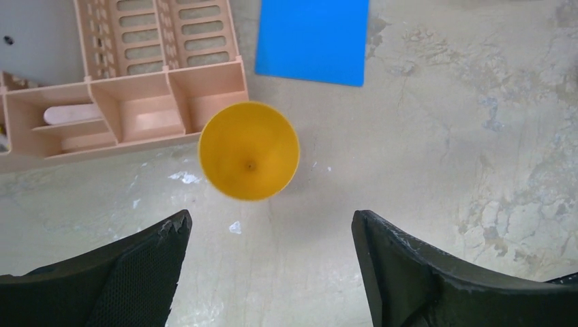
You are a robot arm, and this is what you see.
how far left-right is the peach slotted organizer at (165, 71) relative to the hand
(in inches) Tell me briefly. Looks like 5.1 inches to the left.
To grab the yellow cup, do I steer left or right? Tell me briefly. Left, no doubt.
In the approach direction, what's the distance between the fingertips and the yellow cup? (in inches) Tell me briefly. About 5.9 inches, forward only.
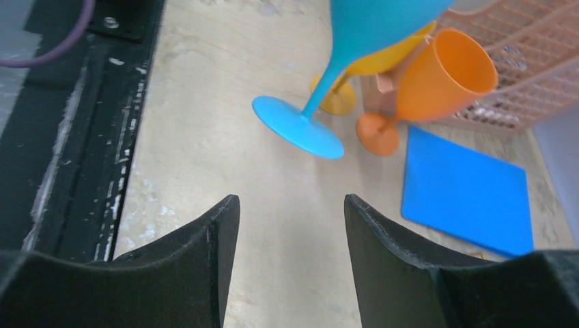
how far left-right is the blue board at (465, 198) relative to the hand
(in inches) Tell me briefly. Looks like 10.2 inches to the right.
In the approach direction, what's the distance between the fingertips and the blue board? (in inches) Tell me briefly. About 6.4 inches, forward only.
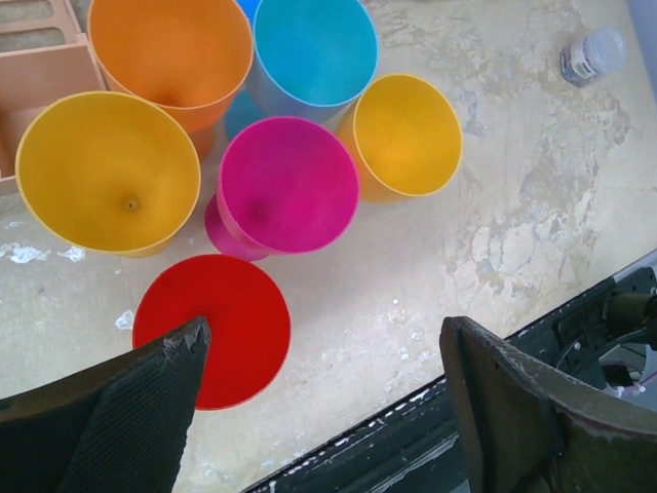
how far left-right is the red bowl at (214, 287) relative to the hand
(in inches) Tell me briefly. Looks like 2.9 inches to the left.
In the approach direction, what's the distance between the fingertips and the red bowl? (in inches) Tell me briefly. About 2.9 inches, forward only.
